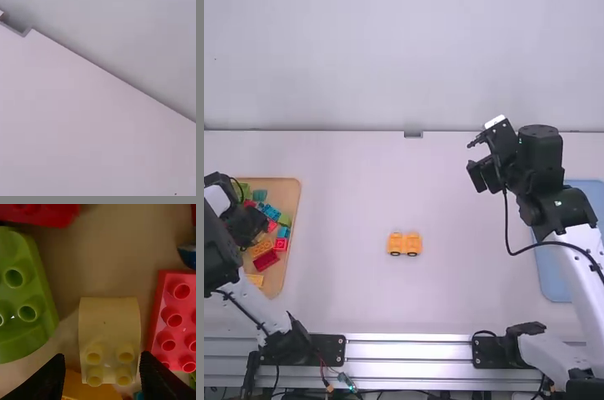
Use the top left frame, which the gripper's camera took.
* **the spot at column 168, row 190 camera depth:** 19.3 inches
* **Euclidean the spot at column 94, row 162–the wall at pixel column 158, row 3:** 10.8 inches
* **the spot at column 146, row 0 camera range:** 16.7 inches
